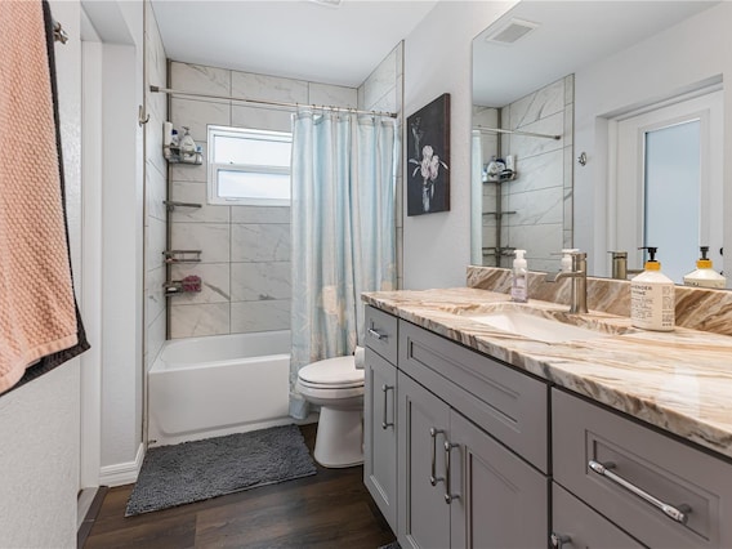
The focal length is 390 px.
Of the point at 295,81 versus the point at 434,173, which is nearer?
the point at 434,173

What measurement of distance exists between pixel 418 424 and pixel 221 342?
201 cm

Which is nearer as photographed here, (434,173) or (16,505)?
(16,505)

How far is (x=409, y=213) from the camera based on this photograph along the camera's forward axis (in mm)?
2391

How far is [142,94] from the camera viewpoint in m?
1.84

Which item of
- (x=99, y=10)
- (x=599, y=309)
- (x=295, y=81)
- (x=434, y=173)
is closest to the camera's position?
(x=599, y=309)

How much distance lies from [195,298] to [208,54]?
1.67 meters

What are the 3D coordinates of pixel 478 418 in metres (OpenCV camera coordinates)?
(0.26, 0.33, 0.90)

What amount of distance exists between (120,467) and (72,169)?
1423mm

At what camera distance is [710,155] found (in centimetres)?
101

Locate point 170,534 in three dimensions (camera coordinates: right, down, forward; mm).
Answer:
(-738, 980, 1438)

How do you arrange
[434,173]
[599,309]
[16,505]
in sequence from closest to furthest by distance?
[16,505]
[599,309]
[434,173]

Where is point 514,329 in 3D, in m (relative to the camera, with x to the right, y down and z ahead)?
(0.50, 0.18, 1.34)

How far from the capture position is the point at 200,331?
2.77 metres

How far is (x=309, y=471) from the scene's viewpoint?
73.2 inches

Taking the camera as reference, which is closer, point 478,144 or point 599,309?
point 599,309

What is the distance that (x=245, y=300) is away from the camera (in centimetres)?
290

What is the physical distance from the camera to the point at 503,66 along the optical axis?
1672 millimetres

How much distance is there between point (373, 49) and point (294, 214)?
1.22 metres

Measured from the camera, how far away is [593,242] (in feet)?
4.35

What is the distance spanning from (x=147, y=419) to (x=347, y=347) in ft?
3.76

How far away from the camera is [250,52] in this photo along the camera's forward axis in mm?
2535

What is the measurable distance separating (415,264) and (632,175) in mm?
1292
